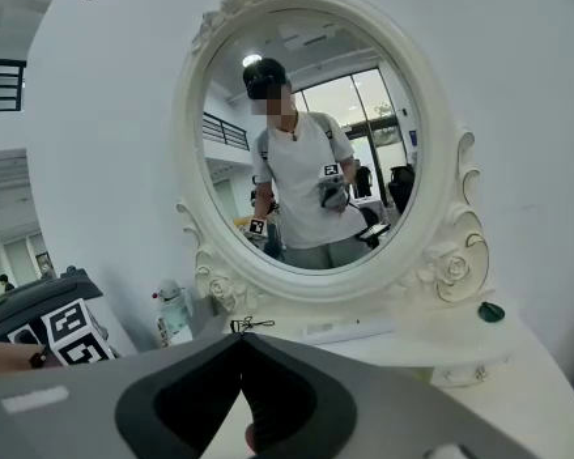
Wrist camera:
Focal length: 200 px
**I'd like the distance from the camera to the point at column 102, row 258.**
It's roughly 61.2 centimeters from the lens.

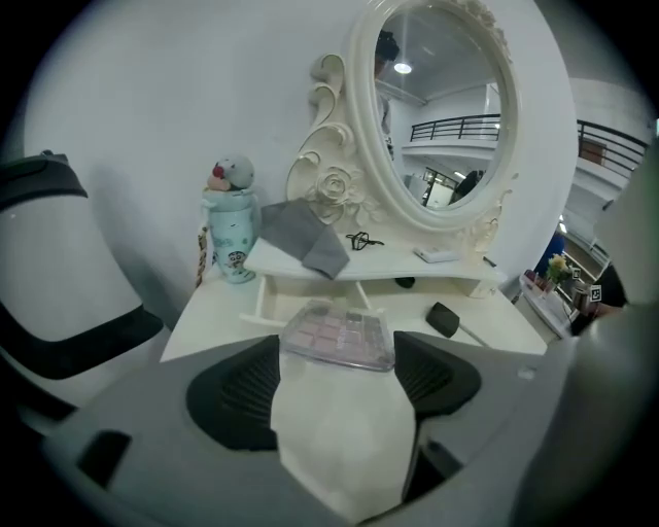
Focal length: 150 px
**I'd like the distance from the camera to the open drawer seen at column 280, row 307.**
It's roughly 23.7 centimeters from the lens.

